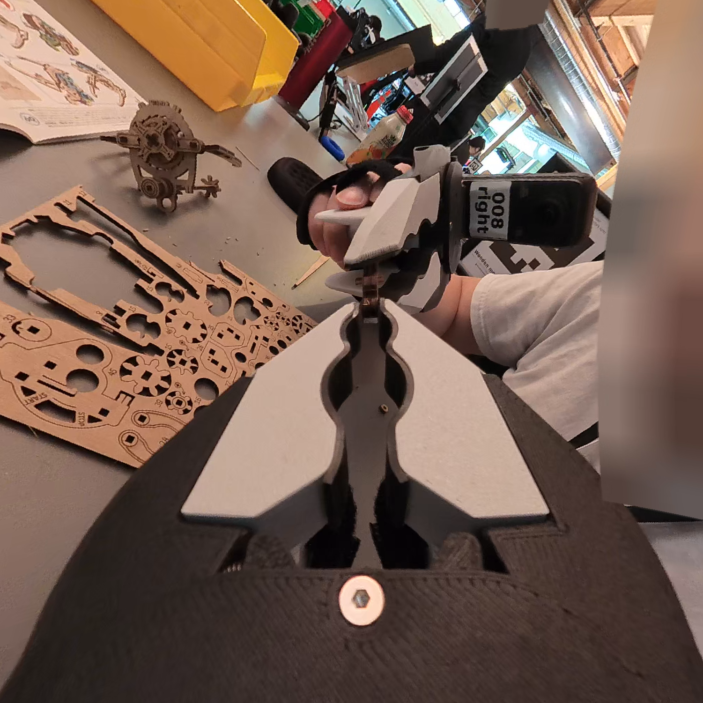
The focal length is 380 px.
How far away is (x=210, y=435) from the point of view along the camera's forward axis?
8.2 cm

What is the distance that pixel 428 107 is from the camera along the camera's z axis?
5.706 feet

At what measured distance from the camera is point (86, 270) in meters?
0.20

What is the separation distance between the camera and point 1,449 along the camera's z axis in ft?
0.44

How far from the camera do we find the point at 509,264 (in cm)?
80.4

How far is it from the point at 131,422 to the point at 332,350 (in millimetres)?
110

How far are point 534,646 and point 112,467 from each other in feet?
0.51

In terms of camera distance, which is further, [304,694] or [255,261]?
[255,261]

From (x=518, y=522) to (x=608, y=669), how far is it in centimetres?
2.1

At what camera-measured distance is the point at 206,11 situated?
373mm

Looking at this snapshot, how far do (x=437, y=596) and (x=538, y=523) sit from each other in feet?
0.08

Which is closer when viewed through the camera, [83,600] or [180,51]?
[83,600]

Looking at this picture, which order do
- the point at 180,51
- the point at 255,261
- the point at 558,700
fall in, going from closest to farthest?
the point at 558,700
the point at 255,261
the point at 180,51

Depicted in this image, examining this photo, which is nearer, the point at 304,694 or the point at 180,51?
the point at 304,694

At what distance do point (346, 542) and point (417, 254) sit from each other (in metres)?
0.17

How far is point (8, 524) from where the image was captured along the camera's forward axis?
12.5cm

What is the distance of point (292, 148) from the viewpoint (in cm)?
56.9

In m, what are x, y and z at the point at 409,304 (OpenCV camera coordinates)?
(0.029, -0.024, 0.184)

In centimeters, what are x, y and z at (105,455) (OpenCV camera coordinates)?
(-9.3, 3.9, 15.2)

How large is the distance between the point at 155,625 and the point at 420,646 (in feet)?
0.11

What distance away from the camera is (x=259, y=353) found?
243 mm

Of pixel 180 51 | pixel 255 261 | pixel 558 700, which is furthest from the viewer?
pixel 180 51

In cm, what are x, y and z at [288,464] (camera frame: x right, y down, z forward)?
(-1.2, 2.2, 7.5)
